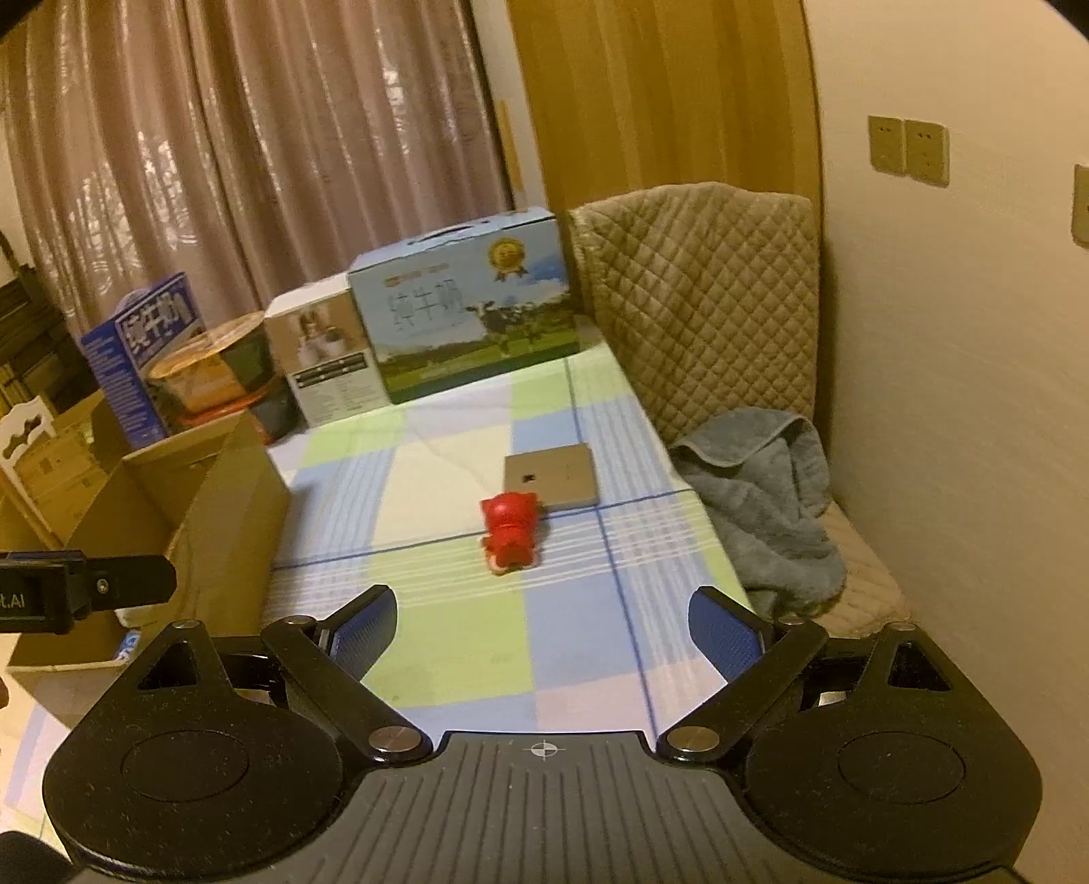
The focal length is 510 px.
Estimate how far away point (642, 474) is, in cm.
49.0
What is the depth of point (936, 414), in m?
0.610
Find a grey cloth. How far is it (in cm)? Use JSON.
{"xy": [754, 464], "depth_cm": 78.2}
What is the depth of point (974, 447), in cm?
53.4
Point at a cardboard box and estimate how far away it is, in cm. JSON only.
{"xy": [470, 302], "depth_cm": 63.1}
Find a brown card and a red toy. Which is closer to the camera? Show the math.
Brown card: at (561, 477), depth ~ 49.6 cm
Red toy: at (512, 514), depth ~ 42.9 cm
Comparison: 42.9 < 49.6
Closer to the camera: red toy
